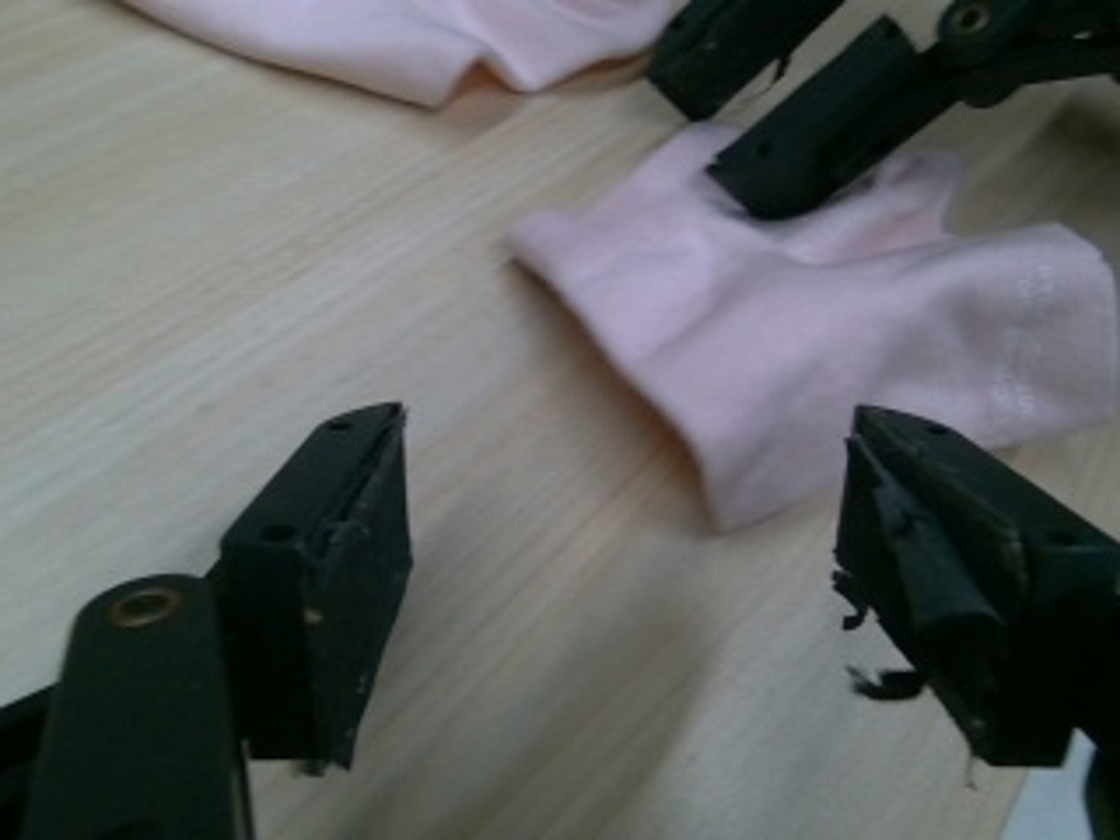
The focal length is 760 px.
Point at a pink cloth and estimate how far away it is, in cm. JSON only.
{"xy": [768, 323], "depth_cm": 12.7}
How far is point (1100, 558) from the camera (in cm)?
6.3
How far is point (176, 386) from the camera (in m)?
0.120
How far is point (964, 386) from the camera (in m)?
0.127
